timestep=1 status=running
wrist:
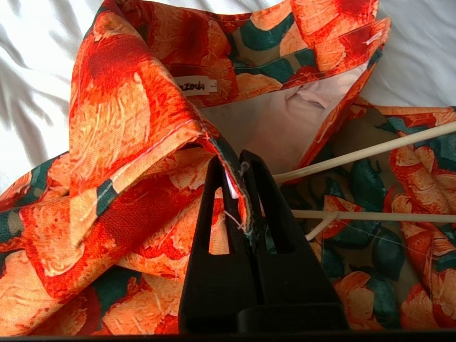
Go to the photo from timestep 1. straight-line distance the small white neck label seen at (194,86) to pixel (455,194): 234 millimeters
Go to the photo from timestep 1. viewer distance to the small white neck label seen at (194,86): 256 millimeters
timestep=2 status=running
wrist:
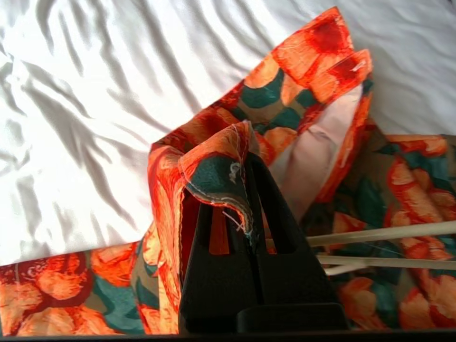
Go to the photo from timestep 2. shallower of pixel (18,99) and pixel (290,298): pixel (290,298)
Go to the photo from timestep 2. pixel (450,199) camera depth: 314 millimeters
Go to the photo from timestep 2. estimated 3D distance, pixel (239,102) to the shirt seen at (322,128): 93 millimeters
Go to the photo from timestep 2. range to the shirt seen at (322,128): 334 millimeters
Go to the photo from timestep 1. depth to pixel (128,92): 138 millimeters
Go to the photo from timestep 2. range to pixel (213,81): 377 millimeters
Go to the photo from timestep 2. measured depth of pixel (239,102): 341 millimeters
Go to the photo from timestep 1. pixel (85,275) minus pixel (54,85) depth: -96 millimeters
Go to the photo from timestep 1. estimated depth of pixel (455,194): 265 millimeters
